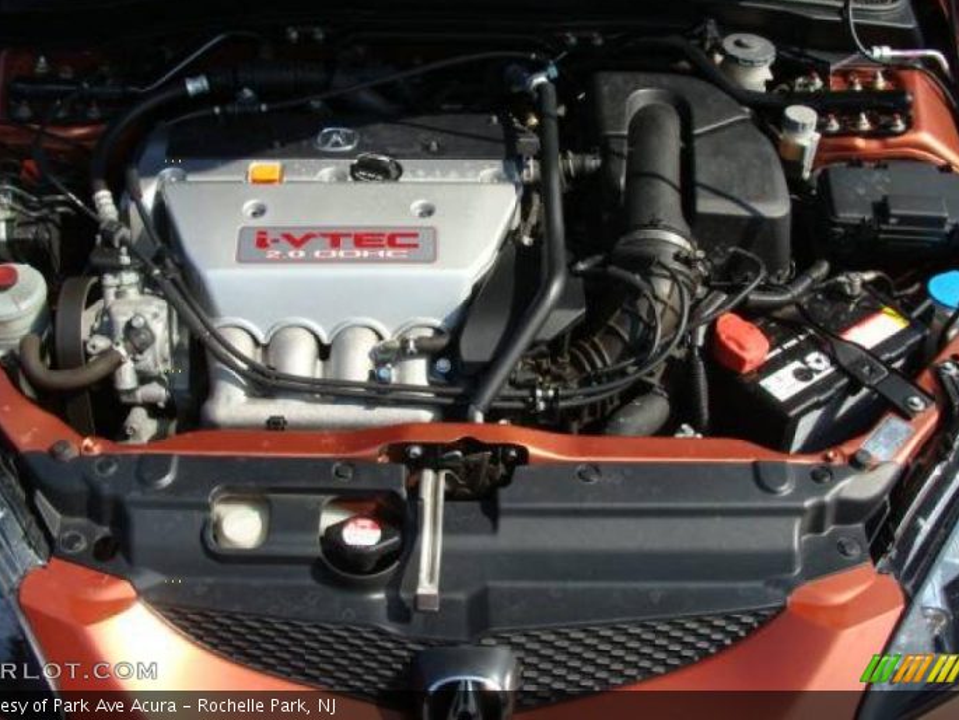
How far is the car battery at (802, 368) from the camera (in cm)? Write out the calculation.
Endpoints: (714, 428), (923, 327)
Physical size ≈ 36.4 cm
Size in the image = sqrt((923 - 714)^2 + (428 - 327)^2) = 232 px
Focal length ≈ 1160 px
Distance from the camera = focal length * physical size / size in the image = 1160 * 36.4 / 232 = 182.0 cm
